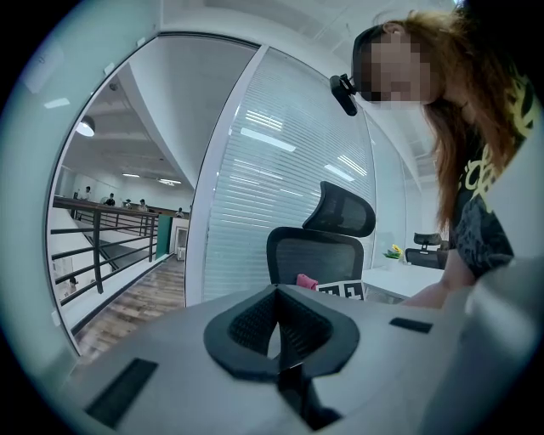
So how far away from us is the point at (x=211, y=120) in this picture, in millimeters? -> approximately 2194 mm
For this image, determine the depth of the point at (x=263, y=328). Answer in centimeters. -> approximately 8.1 cm
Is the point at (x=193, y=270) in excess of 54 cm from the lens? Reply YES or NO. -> NO
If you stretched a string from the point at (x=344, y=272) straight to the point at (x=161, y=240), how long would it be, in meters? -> approximately 3.243 m
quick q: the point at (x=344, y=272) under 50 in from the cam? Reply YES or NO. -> YES
